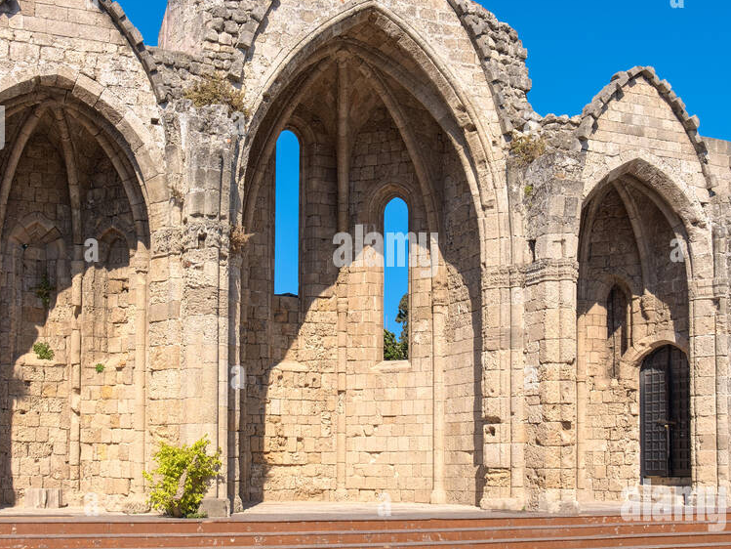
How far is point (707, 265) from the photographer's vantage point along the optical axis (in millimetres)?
18721

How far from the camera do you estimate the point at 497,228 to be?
691 inches

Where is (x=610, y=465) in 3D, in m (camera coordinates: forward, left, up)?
(19.97, -4.37, -3.40)

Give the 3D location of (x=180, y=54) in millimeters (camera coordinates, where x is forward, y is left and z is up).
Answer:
(15643, 2554, 3031)

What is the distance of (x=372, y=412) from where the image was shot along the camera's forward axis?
19.1 metres

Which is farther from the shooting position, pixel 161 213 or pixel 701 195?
pixel 701 195

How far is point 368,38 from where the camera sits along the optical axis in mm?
17704

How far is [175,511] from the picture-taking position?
13723mm

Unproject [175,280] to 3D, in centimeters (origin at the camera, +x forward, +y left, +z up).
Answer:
(1519, 256, -9)

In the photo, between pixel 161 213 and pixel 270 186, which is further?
pixel 270 186

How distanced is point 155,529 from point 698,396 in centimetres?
980

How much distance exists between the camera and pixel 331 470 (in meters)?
19.0

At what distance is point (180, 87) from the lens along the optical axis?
15.6 meters

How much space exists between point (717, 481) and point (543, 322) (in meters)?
4.02

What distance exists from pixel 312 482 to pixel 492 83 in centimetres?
719

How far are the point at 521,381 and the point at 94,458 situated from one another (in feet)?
21.2

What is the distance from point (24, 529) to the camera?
1173cm

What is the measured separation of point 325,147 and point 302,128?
53 centimetres

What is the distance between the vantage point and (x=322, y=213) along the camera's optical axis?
1959cm

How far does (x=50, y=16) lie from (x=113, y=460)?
631 centimetres

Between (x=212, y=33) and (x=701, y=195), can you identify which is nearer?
(x=212, y=33)
